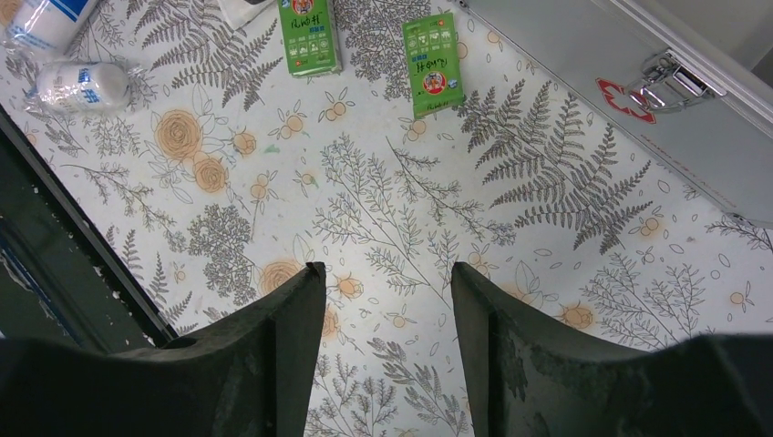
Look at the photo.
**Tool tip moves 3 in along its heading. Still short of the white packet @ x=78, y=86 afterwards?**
Yes

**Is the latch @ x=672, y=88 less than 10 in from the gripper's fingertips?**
Yes

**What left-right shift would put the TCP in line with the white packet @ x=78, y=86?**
Left 9.0 in

